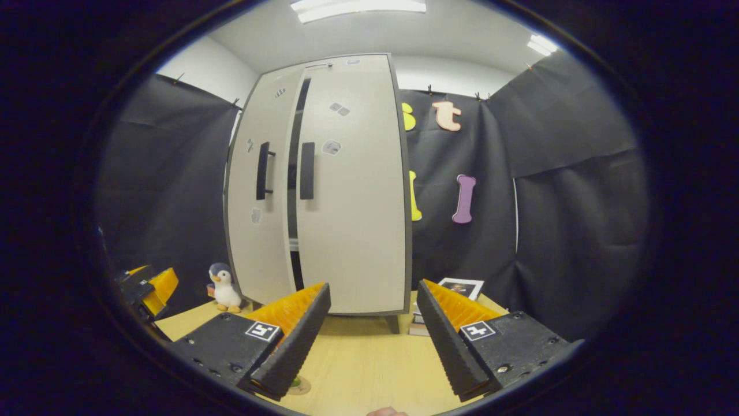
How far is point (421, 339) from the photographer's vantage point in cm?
43.7

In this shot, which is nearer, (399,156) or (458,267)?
(399,156)

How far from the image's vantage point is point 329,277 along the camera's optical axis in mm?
413

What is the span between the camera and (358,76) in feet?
1.362

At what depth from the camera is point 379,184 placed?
41.3cm

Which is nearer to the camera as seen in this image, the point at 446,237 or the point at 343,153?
the point at 343,153

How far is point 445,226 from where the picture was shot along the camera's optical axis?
2.965ft

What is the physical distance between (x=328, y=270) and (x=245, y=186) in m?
0.336

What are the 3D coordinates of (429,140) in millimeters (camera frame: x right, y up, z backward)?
(313, 434, -885)

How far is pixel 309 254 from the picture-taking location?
40.6 centimetres

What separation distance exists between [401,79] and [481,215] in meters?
1.149

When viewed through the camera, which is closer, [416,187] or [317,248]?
[317,248]

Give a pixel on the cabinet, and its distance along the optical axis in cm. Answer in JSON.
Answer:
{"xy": [346, 190], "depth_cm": 41.0}

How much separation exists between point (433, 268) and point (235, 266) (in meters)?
0.921

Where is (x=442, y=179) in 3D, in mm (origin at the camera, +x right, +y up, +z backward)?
(365, 188, -882)

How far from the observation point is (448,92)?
0.915m

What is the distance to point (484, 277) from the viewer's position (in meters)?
0.874

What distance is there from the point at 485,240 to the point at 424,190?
18.80 inches
